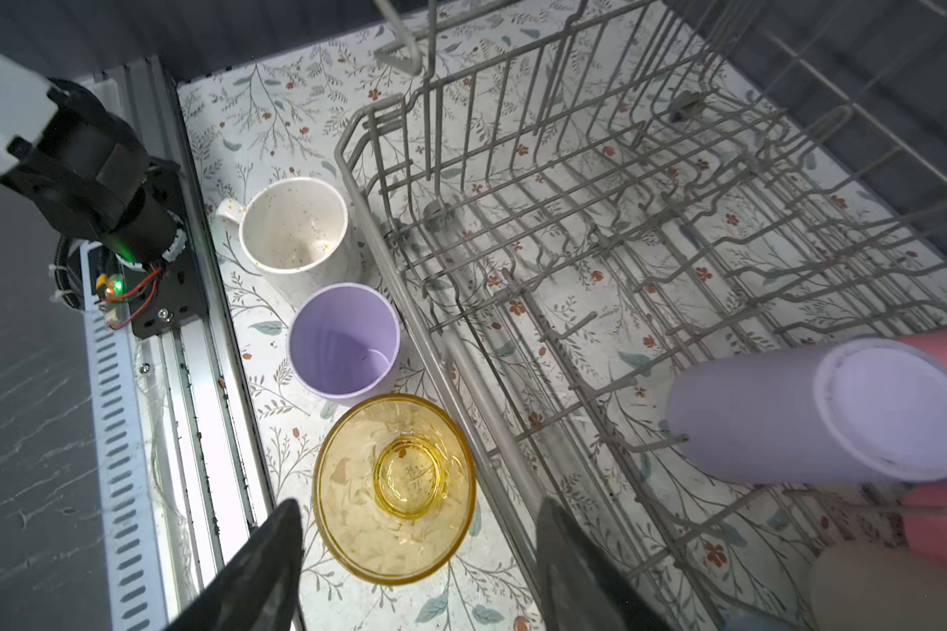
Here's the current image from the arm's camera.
Determine whether the dish rack located at (x=607, y=221) lies to the left or right of the gripper fingers in image coordinates.
Answer: Right.
Keeping the lilac cup located at (x=344, y=332) where it is, which way must the dish rack located at (x=607, y=221) be moved to reach it, right or left?
Answer: Left.
Relative to the dish rack located at (x=607, y=221), is the mug located at (x=294, y=223) on the left or the right in the image?
Answer: Left.
Using the lilac cup located at (x=344, y=332) as the anchor, which vertical direction in the image is the dish rack located at (x=607, y=221)? Answer up or down.
Answer: Up.
Does pushing the gripper 70 cm ahead make its fingertips undershoot the mug located at (x=294, y=223)? (Y/N)
Answer: N.
